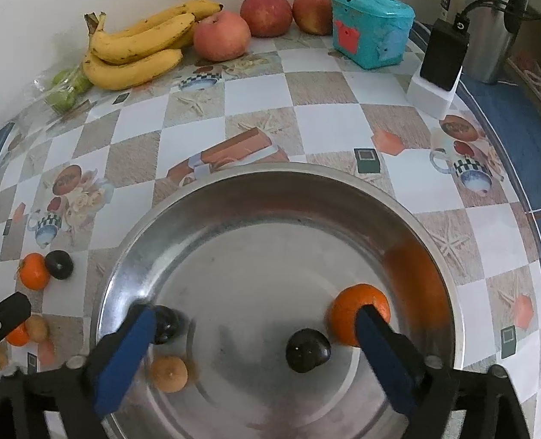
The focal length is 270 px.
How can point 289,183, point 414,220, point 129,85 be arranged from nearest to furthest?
point 414,220, point 289,183, point 129,85

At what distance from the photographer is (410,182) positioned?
19.6 centimetres

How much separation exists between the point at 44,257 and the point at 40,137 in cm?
25.8

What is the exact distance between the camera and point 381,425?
121mm

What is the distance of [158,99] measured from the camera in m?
0.270

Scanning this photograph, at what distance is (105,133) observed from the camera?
25.9 cm

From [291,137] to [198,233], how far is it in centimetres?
11.6

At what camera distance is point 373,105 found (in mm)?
236

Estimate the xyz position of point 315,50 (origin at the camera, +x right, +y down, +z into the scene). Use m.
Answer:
(0.061, -0.219, 0.288)

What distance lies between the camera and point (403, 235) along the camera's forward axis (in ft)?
0.497

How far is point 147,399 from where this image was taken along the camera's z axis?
0.137 m

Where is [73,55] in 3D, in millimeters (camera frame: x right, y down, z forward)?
(-369, -329, 326)

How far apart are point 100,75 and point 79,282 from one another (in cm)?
28.9

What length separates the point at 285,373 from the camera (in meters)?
0.148

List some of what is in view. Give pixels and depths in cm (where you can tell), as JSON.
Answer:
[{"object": "teal box", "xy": [372, 27], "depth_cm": 21.0}, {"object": "tangerine", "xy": [352, 308]}, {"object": "charger block", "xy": [441, 64], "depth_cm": 18.4}, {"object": "metal bowl", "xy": [253, 173], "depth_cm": 17.3}, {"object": "steel flask", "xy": [483, 47]}, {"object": "small brown fruit", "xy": [167, 373], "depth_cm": 13.4}]

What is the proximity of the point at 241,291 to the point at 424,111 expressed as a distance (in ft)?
0.837

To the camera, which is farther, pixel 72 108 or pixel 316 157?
pixel 72 108

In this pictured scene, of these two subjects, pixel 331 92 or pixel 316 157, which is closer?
pixel 316 157
